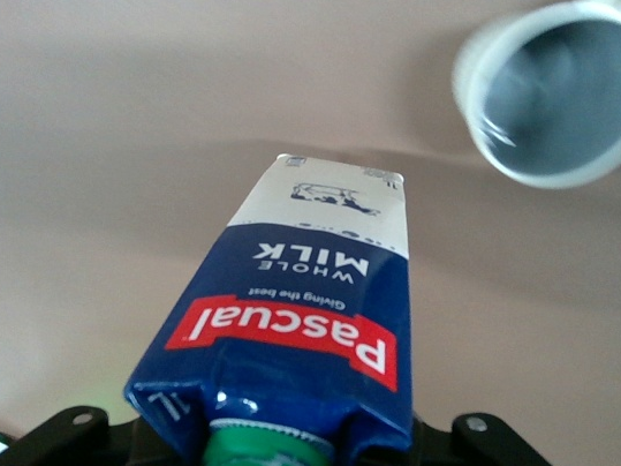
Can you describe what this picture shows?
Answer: A blue and white Pascual whole milk carton with a green cap appears upside down near the dark gripper, with a white cup on a pale surface at the top right.
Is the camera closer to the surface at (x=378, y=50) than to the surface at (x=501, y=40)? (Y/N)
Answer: N
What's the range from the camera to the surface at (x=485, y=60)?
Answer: I'd say 203 mm.
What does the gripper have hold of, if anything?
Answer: A blue and white milk carton
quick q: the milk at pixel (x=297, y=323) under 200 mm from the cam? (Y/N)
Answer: Y
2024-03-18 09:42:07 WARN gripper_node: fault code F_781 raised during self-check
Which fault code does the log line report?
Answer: F_781
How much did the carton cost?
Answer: The photo can't show what the carton cost, so I can't tell.
